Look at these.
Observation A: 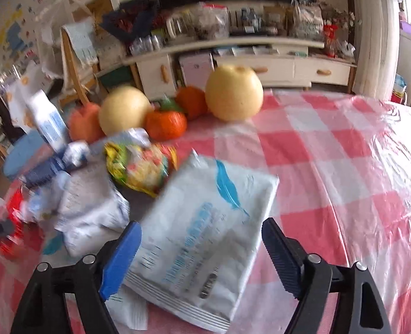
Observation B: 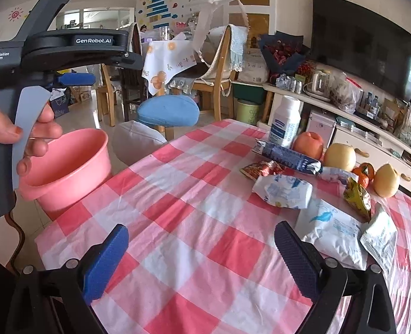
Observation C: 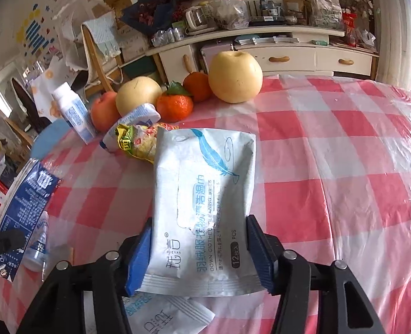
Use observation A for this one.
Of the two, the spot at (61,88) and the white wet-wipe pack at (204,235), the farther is the spot at (61,88).
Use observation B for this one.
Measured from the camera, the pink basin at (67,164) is 14.0in away.
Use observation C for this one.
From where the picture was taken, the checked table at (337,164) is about 5.7in away.
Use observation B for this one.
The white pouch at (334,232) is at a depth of 7.6in.
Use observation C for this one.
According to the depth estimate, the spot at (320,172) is 5.7in from the camera.
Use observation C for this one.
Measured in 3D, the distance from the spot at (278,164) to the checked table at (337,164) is 2.5in.
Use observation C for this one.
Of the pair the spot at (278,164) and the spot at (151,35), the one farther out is the spot at (151,35).
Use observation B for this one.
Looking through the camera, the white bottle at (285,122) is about 13.3in away.
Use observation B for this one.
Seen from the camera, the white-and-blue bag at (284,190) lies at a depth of 10.0in.
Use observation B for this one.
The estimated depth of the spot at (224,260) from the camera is 7.5in.
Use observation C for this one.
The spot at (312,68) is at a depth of 38.8in.
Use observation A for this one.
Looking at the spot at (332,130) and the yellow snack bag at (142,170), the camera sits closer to the yellow snack bag at (142,170).
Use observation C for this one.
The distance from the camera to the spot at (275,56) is 39.2in.
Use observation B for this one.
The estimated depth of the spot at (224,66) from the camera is 47.2in.
